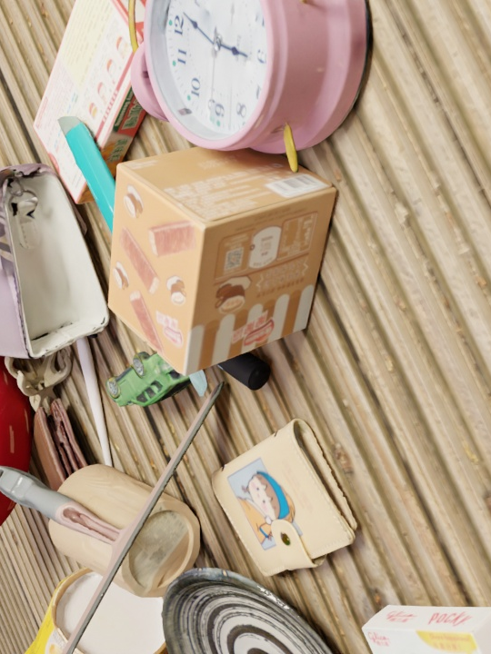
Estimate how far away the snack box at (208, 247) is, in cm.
46.4
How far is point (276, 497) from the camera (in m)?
0.537
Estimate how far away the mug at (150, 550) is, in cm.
68.9
